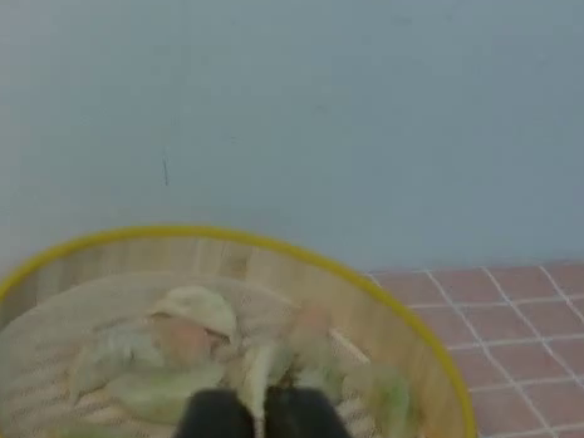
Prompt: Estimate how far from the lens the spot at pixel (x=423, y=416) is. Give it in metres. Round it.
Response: About 0.61 m

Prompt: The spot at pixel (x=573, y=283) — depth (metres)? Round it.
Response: About 0.85 m

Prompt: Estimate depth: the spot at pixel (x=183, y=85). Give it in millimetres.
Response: About 656 mm

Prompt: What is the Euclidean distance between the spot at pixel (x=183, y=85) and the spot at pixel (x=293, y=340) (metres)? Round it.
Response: About 0.16 m

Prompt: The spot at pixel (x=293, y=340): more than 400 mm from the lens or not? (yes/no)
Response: Yes

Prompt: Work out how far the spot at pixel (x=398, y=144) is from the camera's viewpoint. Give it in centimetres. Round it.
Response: About 75 cm

